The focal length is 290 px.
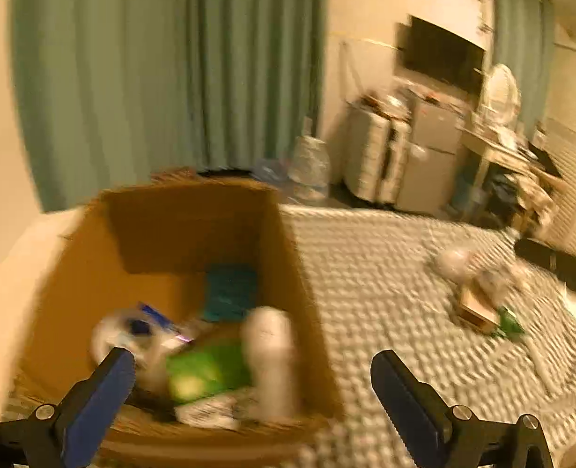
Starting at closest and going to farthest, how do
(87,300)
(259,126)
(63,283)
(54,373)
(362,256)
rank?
(54,373) < (63,283) < (87,300) < (362,256) < (259,126)

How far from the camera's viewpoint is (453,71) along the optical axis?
1.634 m

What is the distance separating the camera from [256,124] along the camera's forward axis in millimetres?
1973

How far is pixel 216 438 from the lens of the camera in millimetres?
123

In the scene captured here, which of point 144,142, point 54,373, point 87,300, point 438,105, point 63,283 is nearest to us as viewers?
point 54,373

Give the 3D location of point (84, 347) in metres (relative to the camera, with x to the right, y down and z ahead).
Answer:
(-0.218, 0.117, 0.235)

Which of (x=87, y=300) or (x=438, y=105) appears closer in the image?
(x=87, y=300)

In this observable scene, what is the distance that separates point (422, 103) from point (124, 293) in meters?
1.813

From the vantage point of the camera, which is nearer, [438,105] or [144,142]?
[144,142]

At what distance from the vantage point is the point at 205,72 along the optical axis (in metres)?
1.695

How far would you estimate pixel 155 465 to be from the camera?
6.88 inches

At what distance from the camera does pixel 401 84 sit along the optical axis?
1.765m

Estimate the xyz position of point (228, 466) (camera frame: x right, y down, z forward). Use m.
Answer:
(-0.044, 0.193, 0.179)

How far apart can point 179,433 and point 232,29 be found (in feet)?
6.898

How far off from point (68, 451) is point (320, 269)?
1.359 feet

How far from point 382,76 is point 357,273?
73.01 inches

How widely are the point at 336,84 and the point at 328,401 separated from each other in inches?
80.03

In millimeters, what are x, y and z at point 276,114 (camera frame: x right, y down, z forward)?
(-62, -855, 1929)

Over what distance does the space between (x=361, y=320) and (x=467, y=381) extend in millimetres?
180

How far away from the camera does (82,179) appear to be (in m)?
0.696

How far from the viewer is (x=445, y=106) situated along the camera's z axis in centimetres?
156.6

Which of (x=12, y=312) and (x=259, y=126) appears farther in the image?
(x=259, y=126)

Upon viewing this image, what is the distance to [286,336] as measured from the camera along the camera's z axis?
20.3 centimetres
